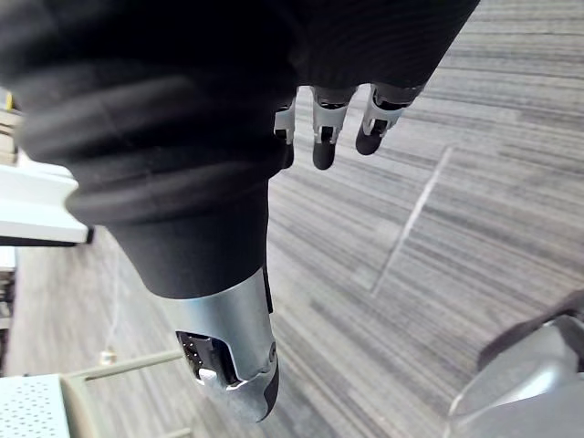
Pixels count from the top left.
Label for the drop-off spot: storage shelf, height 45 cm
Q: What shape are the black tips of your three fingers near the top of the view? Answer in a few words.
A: Rounded, like small domes
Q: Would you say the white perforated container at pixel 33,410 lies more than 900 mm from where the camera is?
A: No
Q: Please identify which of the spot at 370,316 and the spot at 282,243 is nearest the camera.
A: The spot at 370,316
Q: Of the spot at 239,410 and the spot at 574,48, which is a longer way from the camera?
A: The spot at 574,48
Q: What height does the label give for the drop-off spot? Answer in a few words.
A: 45 cm
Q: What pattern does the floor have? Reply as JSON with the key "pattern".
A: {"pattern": "streaked"}
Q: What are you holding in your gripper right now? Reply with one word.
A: Nothing
